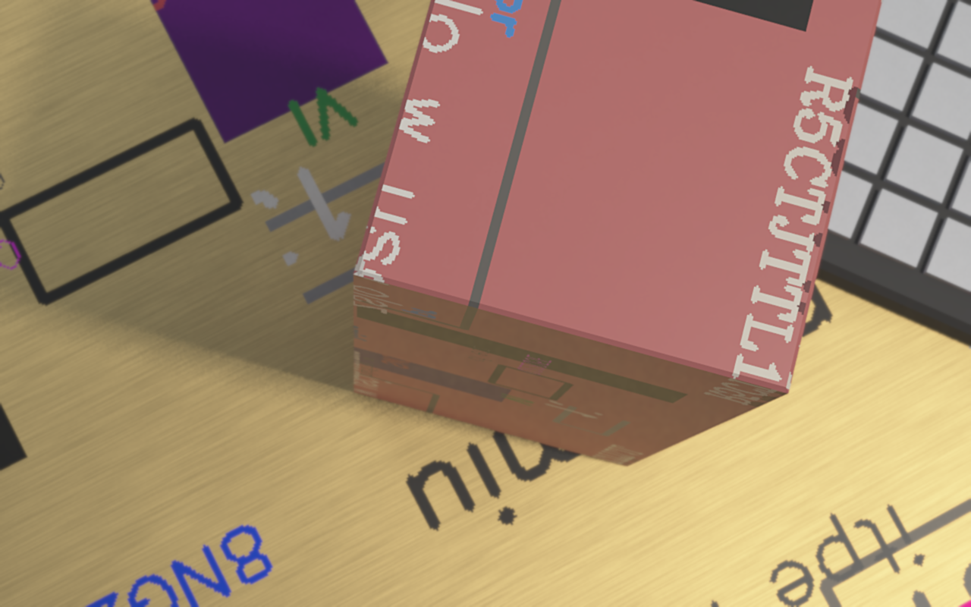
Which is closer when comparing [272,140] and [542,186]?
[542,186]

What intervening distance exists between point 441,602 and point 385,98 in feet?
0.447

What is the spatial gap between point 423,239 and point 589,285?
0.029m

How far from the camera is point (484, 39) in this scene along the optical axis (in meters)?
0.313

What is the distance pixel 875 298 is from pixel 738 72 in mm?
196

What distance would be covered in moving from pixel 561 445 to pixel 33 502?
138 mm

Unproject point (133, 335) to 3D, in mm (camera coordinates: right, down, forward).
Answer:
(-93, 9, 488)

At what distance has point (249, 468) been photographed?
485 millimetres

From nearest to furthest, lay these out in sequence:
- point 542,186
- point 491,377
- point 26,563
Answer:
point 542,186 < point 491,377 < point 26,563

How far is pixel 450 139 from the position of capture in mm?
310

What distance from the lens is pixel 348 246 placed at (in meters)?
0.496

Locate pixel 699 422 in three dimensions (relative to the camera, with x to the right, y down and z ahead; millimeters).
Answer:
(43, 24, 371)

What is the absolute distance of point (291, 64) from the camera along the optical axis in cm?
50.3

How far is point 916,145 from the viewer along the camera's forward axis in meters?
0.494

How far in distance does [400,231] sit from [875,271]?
0.218 meters

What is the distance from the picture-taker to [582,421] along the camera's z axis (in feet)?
1.381

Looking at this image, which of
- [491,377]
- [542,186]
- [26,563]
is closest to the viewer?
[542,186]

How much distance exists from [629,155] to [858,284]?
19.6 cm

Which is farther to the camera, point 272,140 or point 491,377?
point 272,140

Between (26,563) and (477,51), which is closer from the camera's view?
(477,51)

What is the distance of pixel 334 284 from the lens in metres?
0.494

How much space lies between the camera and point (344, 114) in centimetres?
50.2

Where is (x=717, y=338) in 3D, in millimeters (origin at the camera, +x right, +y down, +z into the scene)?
(39, 6, 308)
